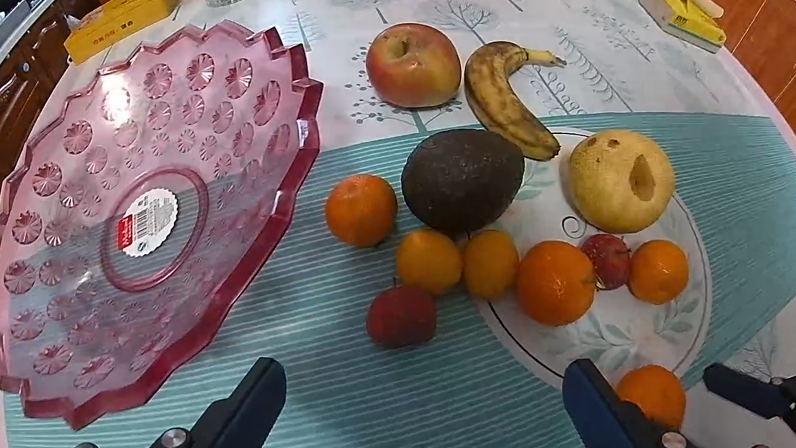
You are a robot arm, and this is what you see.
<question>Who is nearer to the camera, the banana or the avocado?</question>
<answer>avocado</answer>
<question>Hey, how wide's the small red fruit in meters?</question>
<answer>0.033</answer>
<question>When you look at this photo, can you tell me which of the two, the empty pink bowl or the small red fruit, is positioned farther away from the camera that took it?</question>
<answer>empty pink bowl</answer>
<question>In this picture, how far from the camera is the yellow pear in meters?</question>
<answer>0.186</answer>
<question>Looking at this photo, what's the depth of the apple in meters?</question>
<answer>0.214</answer>
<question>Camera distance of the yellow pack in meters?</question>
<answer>0.355</answer>
